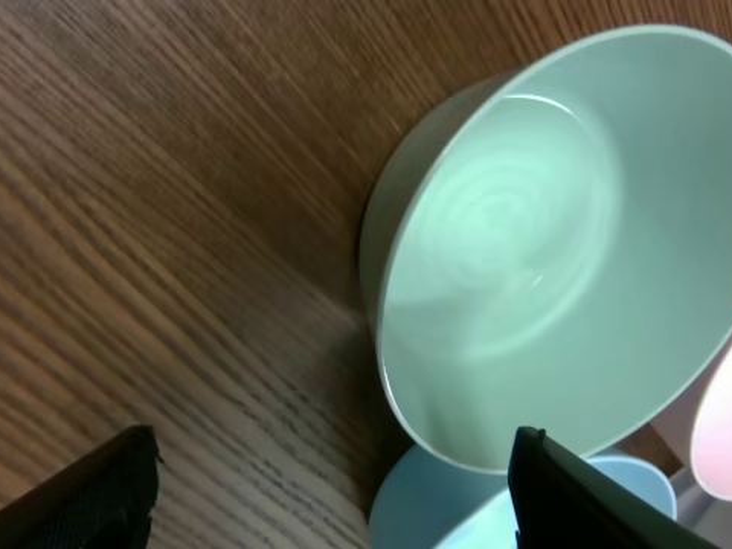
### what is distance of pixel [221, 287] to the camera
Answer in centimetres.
14.4 centimetres

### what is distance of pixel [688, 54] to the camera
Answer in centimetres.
11.0 centimetres

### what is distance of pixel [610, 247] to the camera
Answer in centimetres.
17.8 centimetres

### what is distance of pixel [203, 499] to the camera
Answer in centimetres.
17.3 centimetres

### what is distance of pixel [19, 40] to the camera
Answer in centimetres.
10.5 centimetres

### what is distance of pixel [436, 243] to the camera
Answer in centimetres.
16.1 centimetres

